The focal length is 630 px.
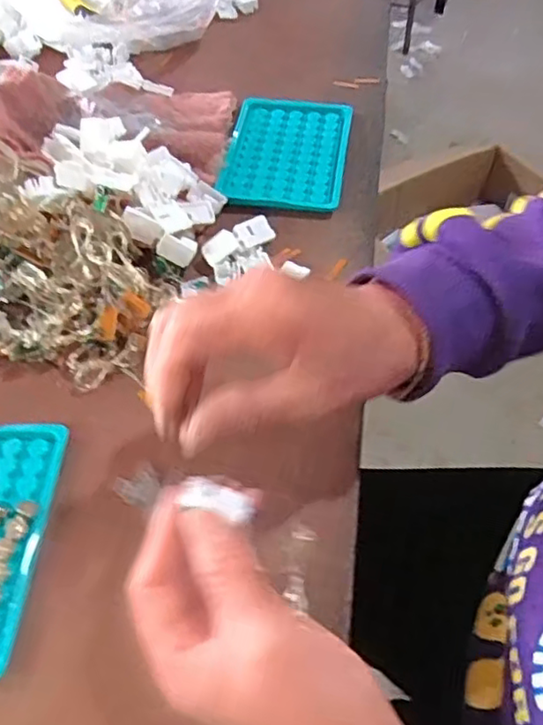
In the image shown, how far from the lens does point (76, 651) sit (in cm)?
31.6

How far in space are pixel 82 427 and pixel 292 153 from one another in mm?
274

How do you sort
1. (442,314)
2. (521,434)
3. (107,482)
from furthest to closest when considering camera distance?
1. (521,434)
2. (107,482)
3. (442,314)

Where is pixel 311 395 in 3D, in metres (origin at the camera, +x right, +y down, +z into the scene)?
(0.016, 0.013, 0.263)

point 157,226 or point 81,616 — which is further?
point 157,226

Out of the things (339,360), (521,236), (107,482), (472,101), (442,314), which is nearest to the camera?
(339,360)

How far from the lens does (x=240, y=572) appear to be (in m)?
0.261

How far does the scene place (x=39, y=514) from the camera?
0.350 m

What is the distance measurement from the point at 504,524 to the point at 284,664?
39.2 centimetres

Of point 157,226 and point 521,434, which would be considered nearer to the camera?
point 157,226

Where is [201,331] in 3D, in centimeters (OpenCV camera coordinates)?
(-2.7, -1.3, 24.3)

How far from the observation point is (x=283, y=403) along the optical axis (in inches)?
10.30

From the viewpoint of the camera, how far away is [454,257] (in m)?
0.308

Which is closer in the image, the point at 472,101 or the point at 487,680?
the point at 487,680

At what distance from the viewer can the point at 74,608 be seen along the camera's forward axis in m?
0.325

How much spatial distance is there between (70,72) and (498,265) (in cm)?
45.5

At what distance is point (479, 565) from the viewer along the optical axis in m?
0.588

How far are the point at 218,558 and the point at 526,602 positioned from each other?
13.6cm

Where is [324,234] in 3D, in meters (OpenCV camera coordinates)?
(0.039, -0.095, 0.462)

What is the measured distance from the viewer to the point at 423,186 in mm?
1276

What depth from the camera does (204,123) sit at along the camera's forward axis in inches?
20.54

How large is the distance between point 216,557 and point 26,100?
1.213 feet

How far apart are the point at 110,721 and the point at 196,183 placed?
0.334 meters
